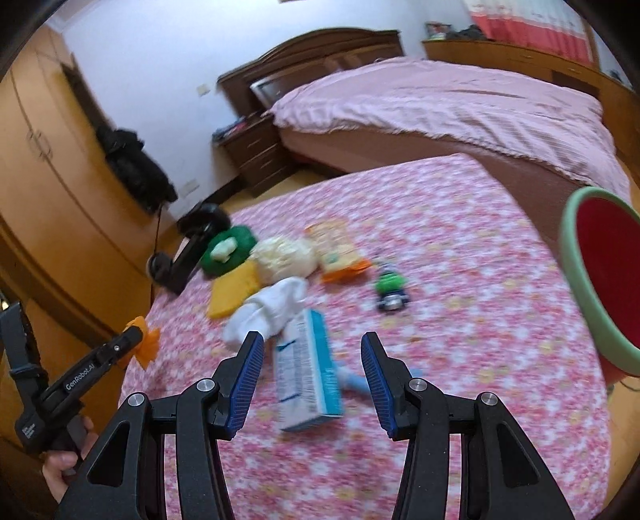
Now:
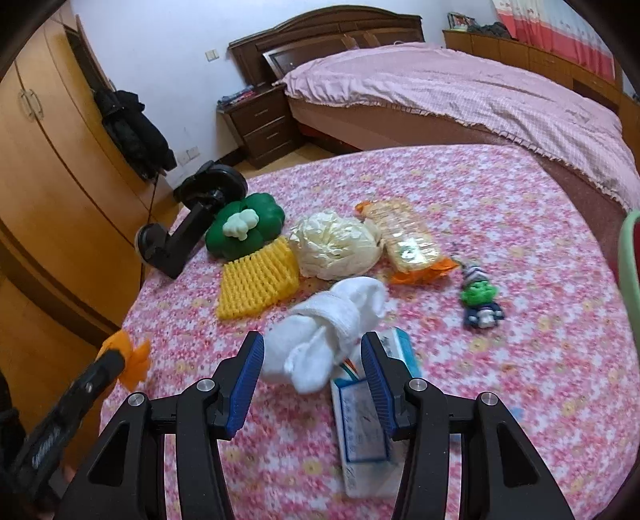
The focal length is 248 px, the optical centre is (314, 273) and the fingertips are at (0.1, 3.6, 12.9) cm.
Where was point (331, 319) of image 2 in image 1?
[265, 303]
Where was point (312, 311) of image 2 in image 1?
[254, 299]
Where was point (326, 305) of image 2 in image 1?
[263, 294]
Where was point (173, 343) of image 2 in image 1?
[177, 340]
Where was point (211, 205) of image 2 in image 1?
[204, 236]
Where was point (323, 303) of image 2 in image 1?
[261, 293]
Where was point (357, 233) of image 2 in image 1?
[295, 248]
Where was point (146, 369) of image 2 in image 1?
[156, 353]
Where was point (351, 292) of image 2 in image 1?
[281, 286]
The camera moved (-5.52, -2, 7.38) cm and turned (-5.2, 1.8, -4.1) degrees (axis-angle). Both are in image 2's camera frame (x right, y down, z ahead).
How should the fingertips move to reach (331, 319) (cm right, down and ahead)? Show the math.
Same point in image 1: (265, 303)
Lens distortion: small
With the camera's turn undone = (265, 303) rotated by (5.2, -1.8, 4.1) degrees = (256, 277)
Shift in x = 256 − 331 = -75 px
Pixels from centre = 256 − 314 = -58 px
Depth = (focal length × move right − pixels from centre × move ahead) ÷ shift = (248 × (-5.52) − (-58) × 7.38) ÷ (-75) = (-1368.96 − (-428.04)) ÷ (-75) = -940.92 ÷ (-75) = 12.5 cm
Right of the camera = (x − centre x) × depth ÷ focal length = (331 − 314) × 12.5 ÷ 248 = 0.9 cm
Down from the camera = (y − centre y) × depth ÷ focal length = (319 − 273) × 12.5 ÷ 248 = 2.3 cm
From the fingertips = (right, down, depth) − fingertips = (0.9, 2.3, 12.5) − (0.1, 3.6, 12.9) = (0.8, -1.3, -0.4) cm
Between the fingers? maybe
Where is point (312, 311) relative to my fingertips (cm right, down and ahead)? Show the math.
Same point in image 1: (254, 299)
Lens distortion: small
With the camera's turn undone = (254, 299) rotated by (5.2, -1.8, 4.1) degrees = (245, 272)
Shift in x = 245 − 312 = -67 px
Pixels from centre = 245 − 314 = -69 px
Depth = (focal length × move right − pixels from centre × move ahead) ÷ shift = (248 × (-5.52) − (-69) × 7.38) ÷ (-67) = (-1368.96 − (-509.22)) ÷ (-67) = -859.74 ÷ (-67) = 12.8 cm
Right of the camera = (x − centre x) × depth ÷ focal length = (312 − 314) × 12.8 ÷ 248 = -0.1 cm
Down from the camera = (y − centre y) × depth ÷ focal length = (311 − 273) × 12.8 ÷ 248 = 2.0 cm
From the fingertips = (right, down, depth) − fingertips = (-0.1, 2.0, 12.8) − (0.1, 3.6, 12.9) = (-0.2, -1.6, -0.1) cm
Between the fingers? maybe
